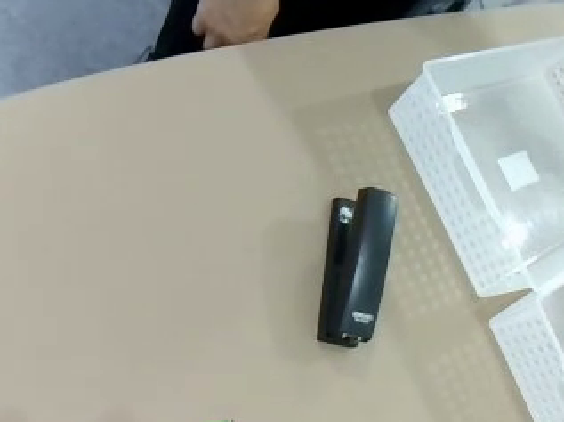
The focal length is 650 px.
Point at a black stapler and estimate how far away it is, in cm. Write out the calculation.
Pixel: (362, 227)
Edges: (344, 346), (367, 187)
Size in pixels = sqrt((367 - 344)^2 + (346 - 187)^2) = 161 px
True size ≈ 11.8 cm
Depth = focal length * true size / size in pixels = 650 * 11.8 / 161 = 47.6 cm
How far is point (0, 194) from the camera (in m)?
0.383
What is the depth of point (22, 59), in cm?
129.8
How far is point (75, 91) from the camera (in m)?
0.433
